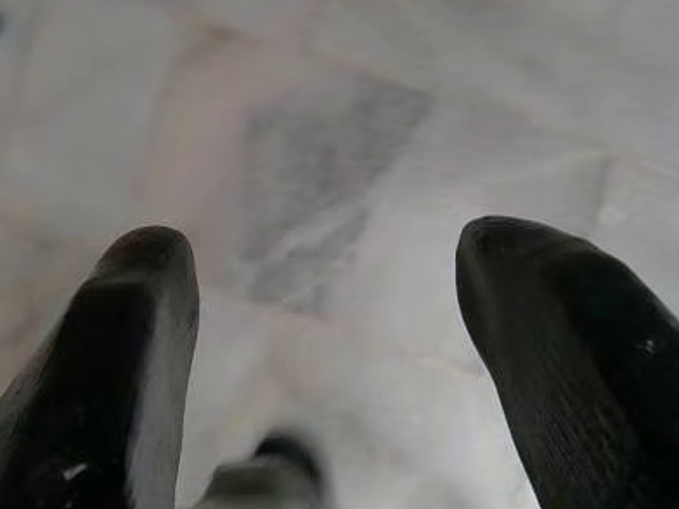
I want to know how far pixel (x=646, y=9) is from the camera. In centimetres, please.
It's about 74.2 centimetres away.
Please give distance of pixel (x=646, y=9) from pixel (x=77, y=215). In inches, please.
approx 24.2 inches
